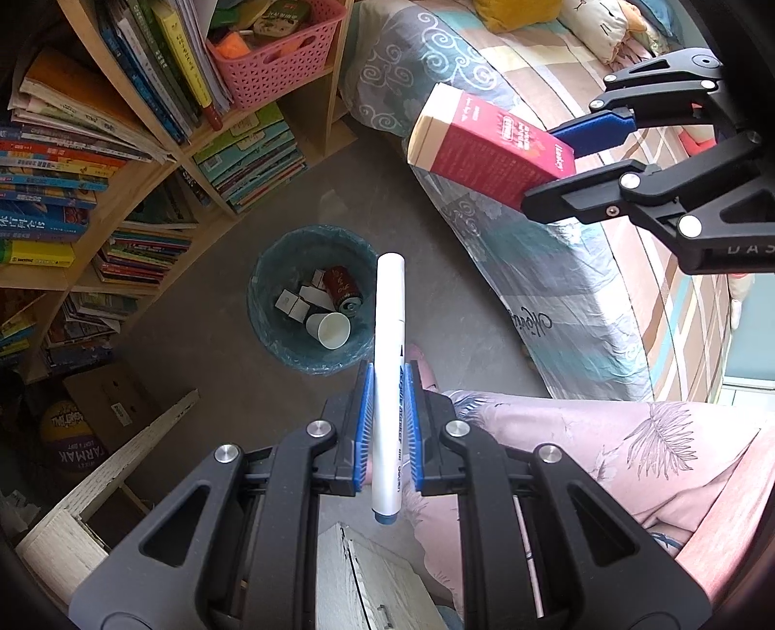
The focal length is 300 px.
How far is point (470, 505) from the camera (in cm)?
5.2
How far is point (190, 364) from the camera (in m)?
0.642
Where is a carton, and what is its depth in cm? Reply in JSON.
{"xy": [489, 145], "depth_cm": 9.2}
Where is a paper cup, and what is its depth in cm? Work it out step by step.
Pixel: (330, 330)
Opposite edges: (317, 341), (341, 313)
Size in pixels = √((341 - 317)² + (341 - 313)²) = 37 px
True size ≈ 7.4 cm
Distance from the camera = focal length · true size / size in pixels = 300 · 7.4 / 37 = 60.0 cm
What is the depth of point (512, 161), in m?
0.094
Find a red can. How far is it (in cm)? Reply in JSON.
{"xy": [341, 288], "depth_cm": 62.8}
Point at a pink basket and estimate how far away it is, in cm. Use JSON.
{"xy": [275, 63], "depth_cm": 27.0}
